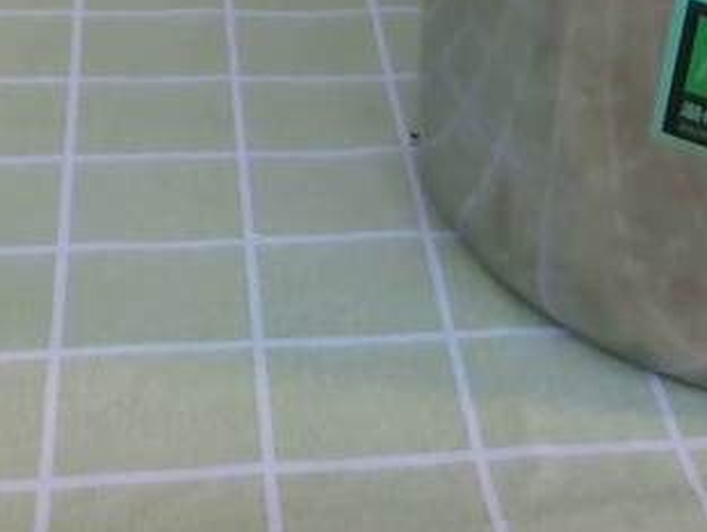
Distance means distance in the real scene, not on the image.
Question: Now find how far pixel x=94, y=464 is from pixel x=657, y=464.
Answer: Roughly 0.137 m in a straight line.

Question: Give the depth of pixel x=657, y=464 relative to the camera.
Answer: Maybe 0.337 m.

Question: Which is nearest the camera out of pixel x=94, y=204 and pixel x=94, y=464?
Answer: Closer: pixel x=94, y=464

